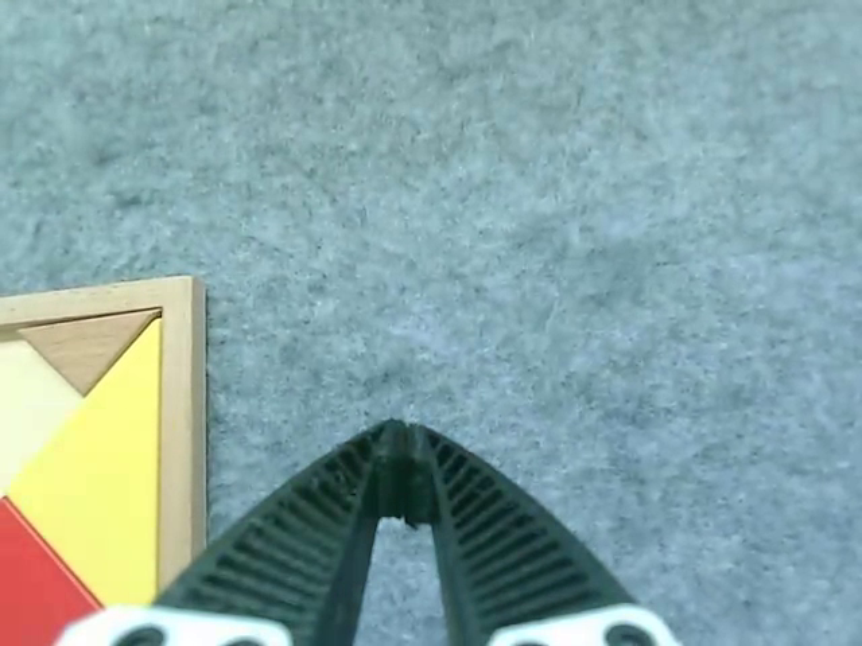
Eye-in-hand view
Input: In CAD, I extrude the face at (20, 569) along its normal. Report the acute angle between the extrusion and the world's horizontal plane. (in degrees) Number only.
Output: 85
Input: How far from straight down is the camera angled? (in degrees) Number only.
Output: 16
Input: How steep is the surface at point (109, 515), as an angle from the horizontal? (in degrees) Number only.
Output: 2
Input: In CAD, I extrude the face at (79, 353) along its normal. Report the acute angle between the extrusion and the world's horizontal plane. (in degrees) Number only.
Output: 89
